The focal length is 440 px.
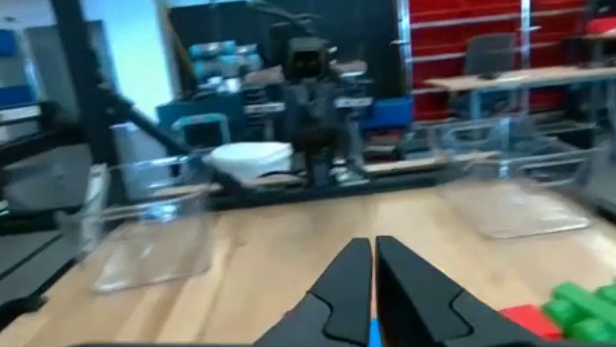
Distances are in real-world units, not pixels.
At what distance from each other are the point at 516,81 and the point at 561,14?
5.687 feet

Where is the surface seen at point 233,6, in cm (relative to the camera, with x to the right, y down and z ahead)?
(-78.7, -178.9, 467.0)

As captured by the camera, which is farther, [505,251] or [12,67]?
[12,67]

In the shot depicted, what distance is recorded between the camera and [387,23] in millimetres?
4613

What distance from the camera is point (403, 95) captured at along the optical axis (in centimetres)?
474.3

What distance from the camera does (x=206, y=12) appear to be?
4.72 meters

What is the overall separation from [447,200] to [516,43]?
4335 mm

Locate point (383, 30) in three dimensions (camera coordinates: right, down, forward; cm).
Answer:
(82.0, -154.3, 462.6)

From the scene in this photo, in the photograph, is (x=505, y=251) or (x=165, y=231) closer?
(x=505, y=251)

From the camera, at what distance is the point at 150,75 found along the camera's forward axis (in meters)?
4.89

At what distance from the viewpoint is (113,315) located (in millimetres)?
480

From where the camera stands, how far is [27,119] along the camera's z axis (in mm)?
843

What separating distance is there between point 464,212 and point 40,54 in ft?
15.82

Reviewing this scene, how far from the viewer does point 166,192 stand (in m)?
0.75

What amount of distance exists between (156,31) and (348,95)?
4.75 m

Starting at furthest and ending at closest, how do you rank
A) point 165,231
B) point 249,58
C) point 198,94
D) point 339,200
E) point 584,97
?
point 584,97 > point 249,58 > point 198,94 > point 339,200 > point 165,231

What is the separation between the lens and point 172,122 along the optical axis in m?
2.90
